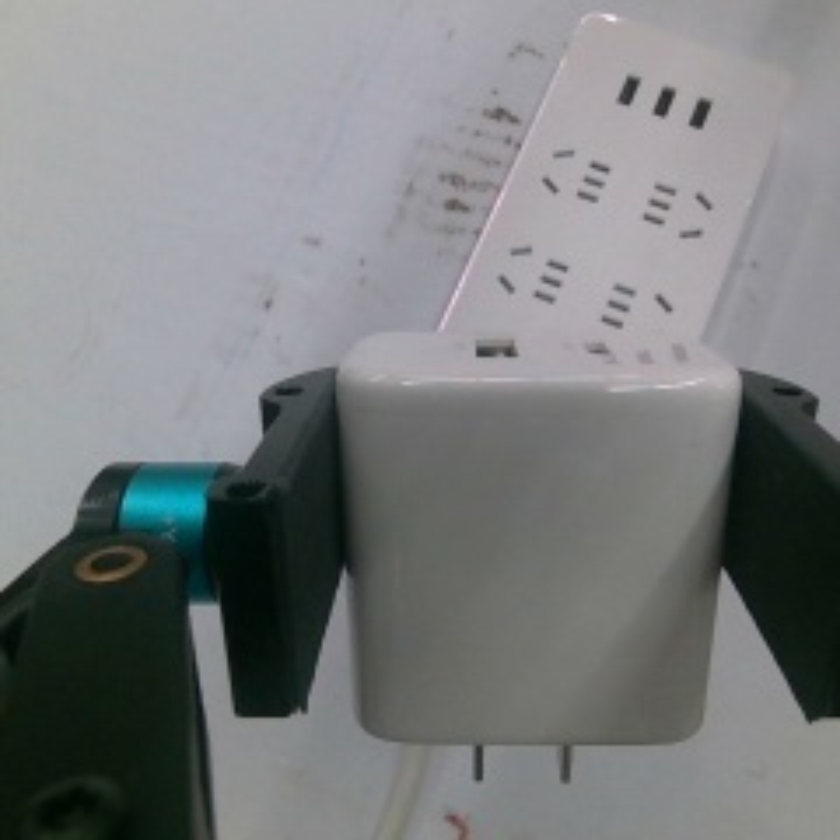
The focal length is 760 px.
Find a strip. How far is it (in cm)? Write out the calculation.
Location: (631, 194)
Edges: (516, 162), (735, 246)
Apparent size = sqrt((735 - 516)**2 + (246 - 162)**2) = 235 px
Physical size ~ 8.8 cm
Depth = focal length * physical size / apparent size = 760 * 8.8 / 235 = 28.5 cm
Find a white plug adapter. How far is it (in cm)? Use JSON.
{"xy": [537, 533], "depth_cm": 9.8}
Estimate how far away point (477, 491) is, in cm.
9.6
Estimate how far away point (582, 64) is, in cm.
30.3
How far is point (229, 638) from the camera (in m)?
0.081
